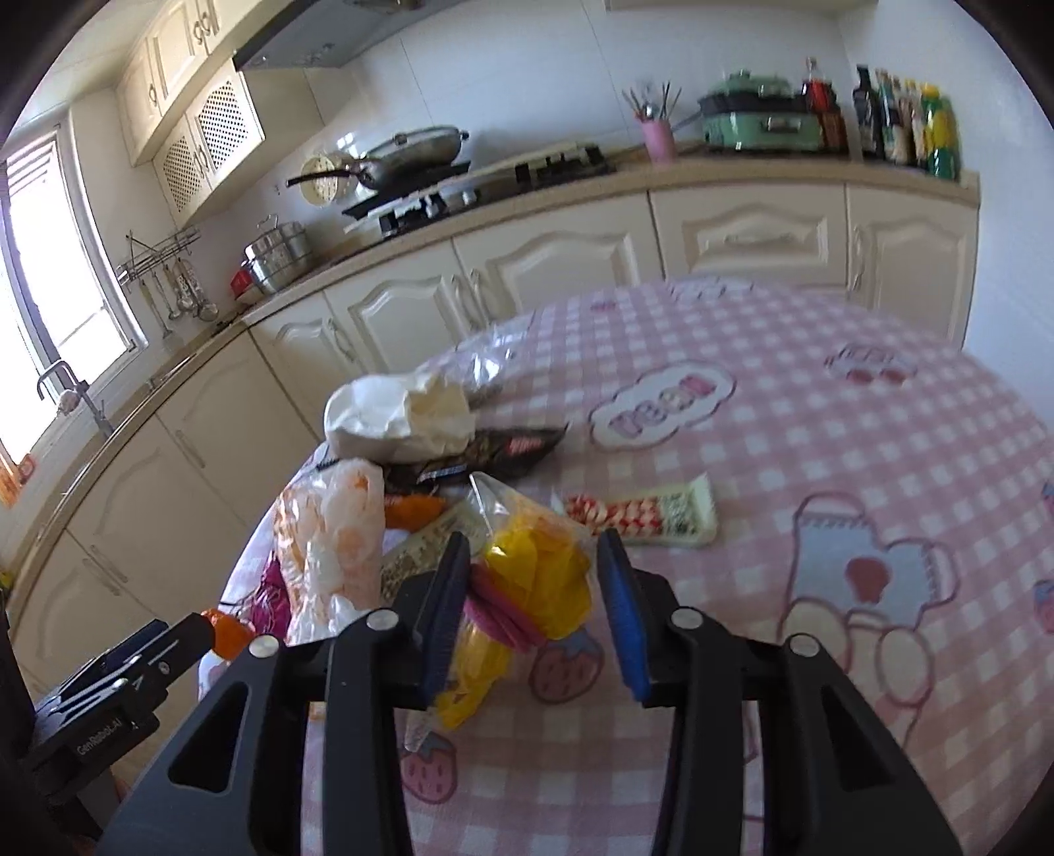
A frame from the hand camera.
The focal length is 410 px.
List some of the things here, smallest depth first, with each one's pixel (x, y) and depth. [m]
1. clear plastic food bag: [329, 527], 0.148 m
2. black snack wrapper: [508, 454], 0.201 m
3. crumpled white paper bag: [419, 416], 0.202 m
4. clear plastic food bag: [483, 362], 0.337 m
5. pink utensil cup: [658, 135], 0.807 m
6. stainless steel pot: [404, 155], 0.827 m
7. gas stove: [435, 196], 0.889 m
8. stainless steel pot: [283, 253], 1.207 m

